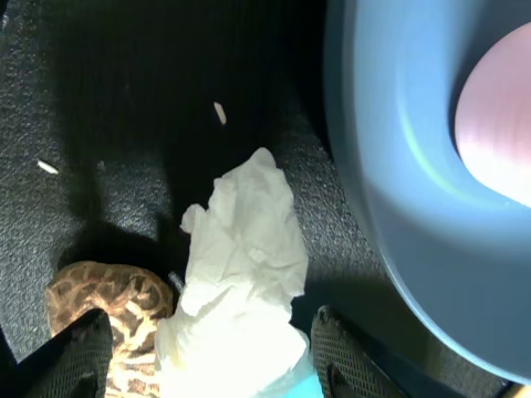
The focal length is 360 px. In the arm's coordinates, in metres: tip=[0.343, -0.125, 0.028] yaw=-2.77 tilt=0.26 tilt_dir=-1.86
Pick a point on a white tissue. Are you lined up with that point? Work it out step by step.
White tissue: pixel (230, 346)
Spot straight below the gripper: (209, 326)
Error right in the image ≈ 0.005 m
Error up in the image ≈ -0.005 m
Image right, in the arm's axes = (cos(yaw), sin(yaw)) = (cos(-2.77), sin(-2.77)) = (-0.932, -0.363)
Image up, in the arm's axes = (-sin(yaw), cos(yaw)) = (0.363, -0.932)
Move = error right × image right + error up × image up = 0.005 × (-0.932, -0.363) + (-0.005) × (0.363, -0.932) = (-0.006, 0.003) m
New position = tip + move = (0.343, -0.125) + (-0.006, 0.003) = (0.337, -0.122) m
Distance to move = √((-0.006)² + 0.003²) = 0.007 m
Lined up (within 0.02 m)? 0.007 < 0.02, so yes
